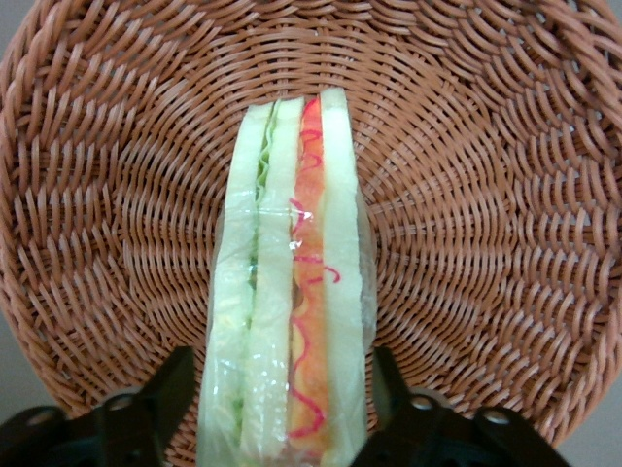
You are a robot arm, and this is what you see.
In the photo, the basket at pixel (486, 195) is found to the right of the gripper.
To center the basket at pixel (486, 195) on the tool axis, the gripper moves 10.0cm right and 6.9cm up.
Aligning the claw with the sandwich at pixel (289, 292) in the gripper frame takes 0.4cm right and 4.2cm up.
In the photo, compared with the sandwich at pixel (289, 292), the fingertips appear lower.
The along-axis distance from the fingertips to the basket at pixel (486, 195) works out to 3.7cm.
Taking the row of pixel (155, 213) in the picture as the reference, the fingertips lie below it.
